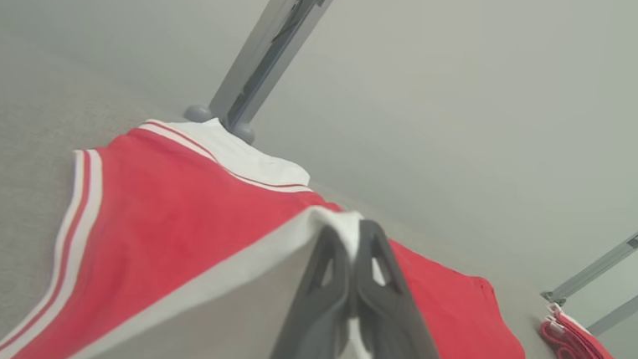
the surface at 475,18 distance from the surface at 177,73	46.3 cm
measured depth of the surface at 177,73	63.6 cm
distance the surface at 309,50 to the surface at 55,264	50.5 cm
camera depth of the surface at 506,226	93.7 cm
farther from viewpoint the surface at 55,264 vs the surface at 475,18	the surface at 475,18
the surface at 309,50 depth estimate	63.9 cm
